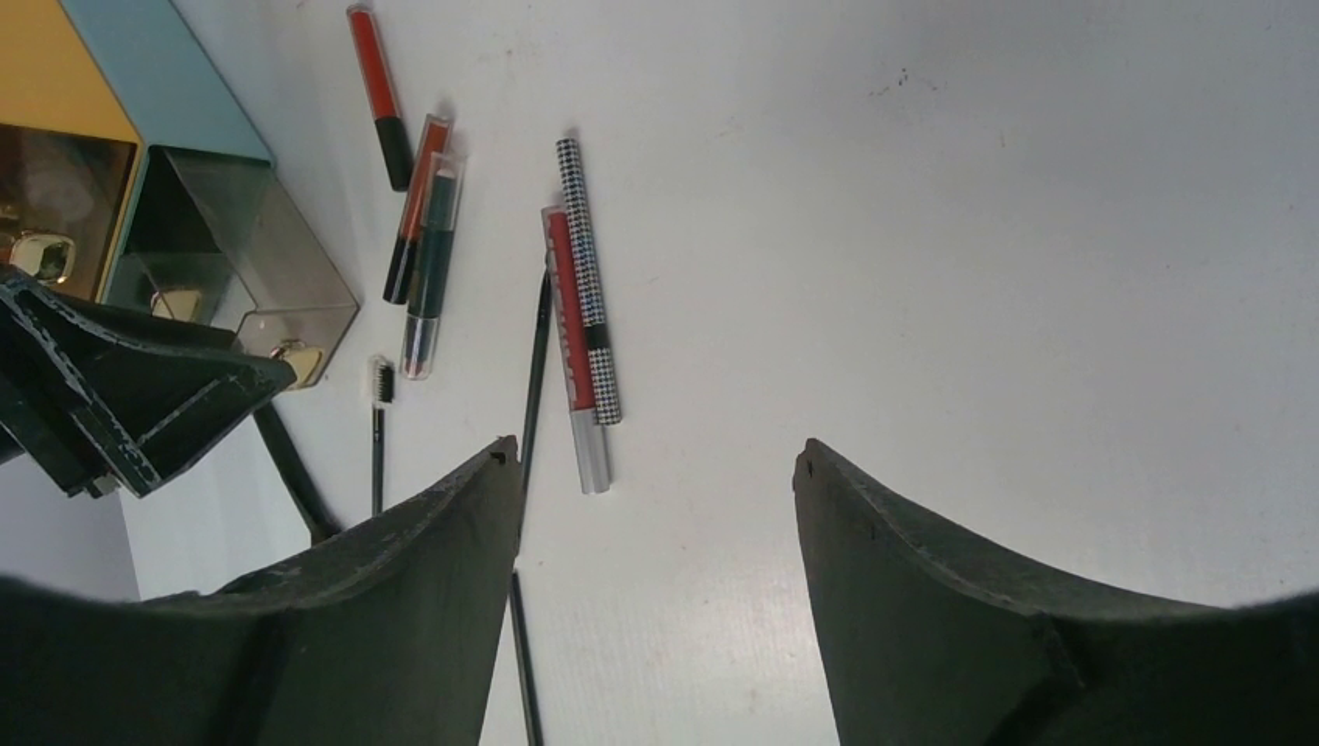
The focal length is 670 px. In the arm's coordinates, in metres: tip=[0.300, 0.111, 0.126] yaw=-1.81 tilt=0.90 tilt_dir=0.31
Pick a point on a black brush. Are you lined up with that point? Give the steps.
Black brush: pixel (381, 369)
Where the gripper would land if it went straight down: (838, 374)
Error right in the picture ≈ -0.273 m
Error up in the picture ≈ -0.022 m
Picture right, in the arm's axes = (cos(yaw), sin(yaw)) = (cos(-1.81), sin(-1.81)) = (-0.237, -0.972)
Picture up, in the arm's axes = (-sin(yaw), cos(yaw)) = (0.972, -0.237)
Move = error right × picture right + error up × picture up = -0.273 × (-0.237, -0.972) + (-0.022) × (0.972, -0.237) = (0.043, 0.271) m
Target = tip + move = (0.300, 0.111) + (0.043, 0.271) = (0.343, 0.382) m
Length of the move = √(0.043² + 0.271²) = 0.274 m
Lined up (within 0.02 m)? 0.274 ≥ 0.02, so no
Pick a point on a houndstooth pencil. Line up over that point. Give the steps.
Houndstooth pencil: pixel (570, 156)
Where the gripper would land if it went straight down: (838, 374)
Error right in the picture ≈ -0.124 m
Error up in the picture ≈ 0.087 m
Picture right, in the arm's axes = (cos(yaw), sin(yaw)) = (cos(-1.81), sin(-1.81)) = (-0.237, -0.972)
Picture up, in the arm's axes = (-sin(yaw), cos(yaw)) = (0.972, -0.237)
Move = error right × picture right + error up × picture up = -0.124 × (-0.237, -0.972) + 0.087 × (0.972, -0.237) = (0.114, 0.100) m
Target = tip + move = (0.300, 0.111) + (0.114, 0.100) = (0.414, 0.211) m
Length of the move = √(0.114² + 0.100²) = 0.152 m
Lined up before moving (within 0.02 m)? 0.152 ≥ 0.02, so no
